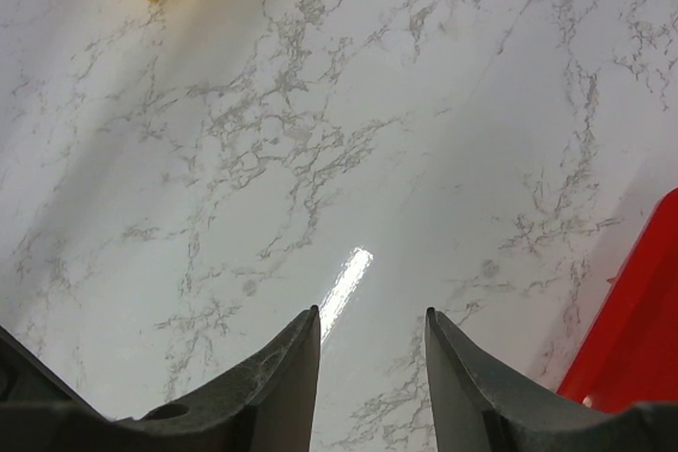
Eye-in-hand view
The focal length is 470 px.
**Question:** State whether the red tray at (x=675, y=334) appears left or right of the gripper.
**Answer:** Right

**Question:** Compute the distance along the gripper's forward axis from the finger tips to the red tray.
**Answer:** 77 mm

